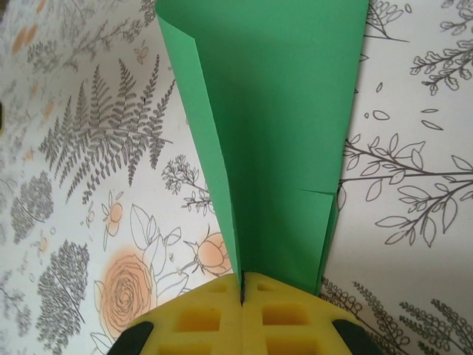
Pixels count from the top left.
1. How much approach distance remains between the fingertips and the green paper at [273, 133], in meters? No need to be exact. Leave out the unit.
0.03
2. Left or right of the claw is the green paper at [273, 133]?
right
